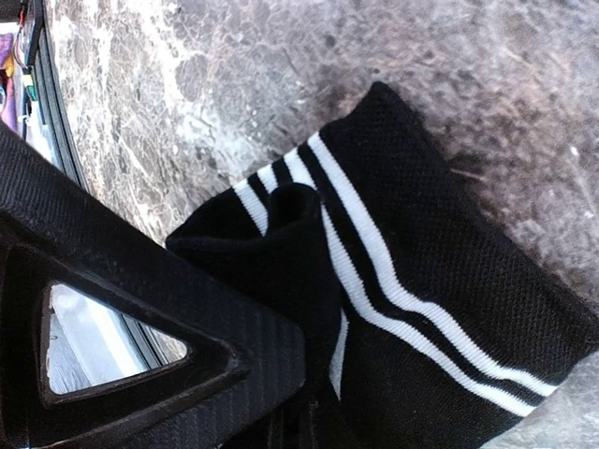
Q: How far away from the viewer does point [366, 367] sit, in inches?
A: Looks like 2.9 in.
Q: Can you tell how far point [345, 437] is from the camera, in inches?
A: It's roughly 2.4 in from the lens.
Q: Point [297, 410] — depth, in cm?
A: The depth is 6.7 cm.
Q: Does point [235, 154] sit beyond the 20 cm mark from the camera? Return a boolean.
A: False
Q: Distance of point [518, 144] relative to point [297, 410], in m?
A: About 0.073 m.
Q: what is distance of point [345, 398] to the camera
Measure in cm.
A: Maybe 8.3 cm.
